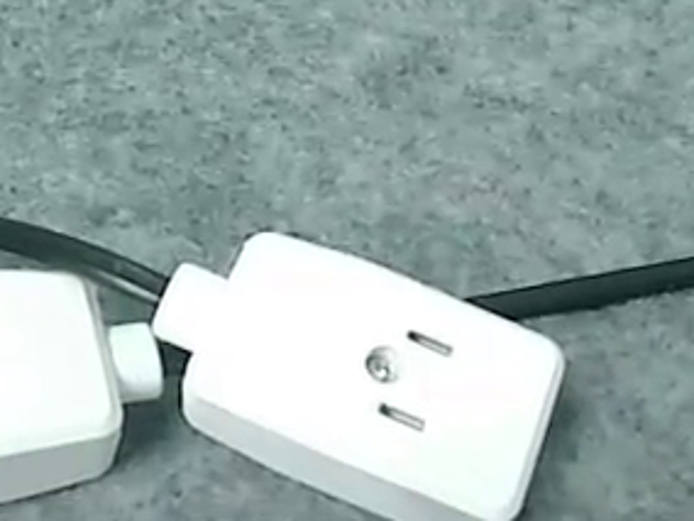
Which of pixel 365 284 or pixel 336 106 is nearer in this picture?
pixel 365 284

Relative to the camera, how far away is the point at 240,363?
13.7cm

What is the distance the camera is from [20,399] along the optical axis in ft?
0.437

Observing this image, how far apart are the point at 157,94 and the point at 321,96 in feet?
0.084

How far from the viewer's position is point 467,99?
0.179 meters

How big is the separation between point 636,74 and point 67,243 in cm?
9.4

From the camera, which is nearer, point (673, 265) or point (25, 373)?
point (25, 373)

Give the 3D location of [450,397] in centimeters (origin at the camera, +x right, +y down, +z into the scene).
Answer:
(1.3, 1.7, 13.6)

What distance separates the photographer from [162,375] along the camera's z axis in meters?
0.144

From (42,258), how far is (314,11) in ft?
0.201

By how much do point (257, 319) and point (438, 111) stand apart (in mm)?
56

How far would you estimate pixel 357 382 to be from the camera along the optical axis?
136 millimetres

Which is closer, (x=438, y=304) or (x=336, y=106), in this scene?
(x=438, y=304)

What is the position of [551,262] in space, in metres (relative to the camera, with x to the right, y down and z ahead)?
(0.031, 0.000, 0.166)

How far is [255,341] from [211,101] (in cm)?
5.3

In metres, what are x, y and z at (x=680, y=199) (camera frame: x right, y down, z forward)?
(0.052, -0.009, 0.172)

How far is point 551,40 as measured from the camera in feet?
0.605

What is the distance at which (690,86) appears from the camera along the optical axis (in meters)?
0.181

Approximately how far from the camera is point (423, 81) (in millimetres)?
180

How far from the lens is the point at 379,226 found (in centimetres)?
16.7
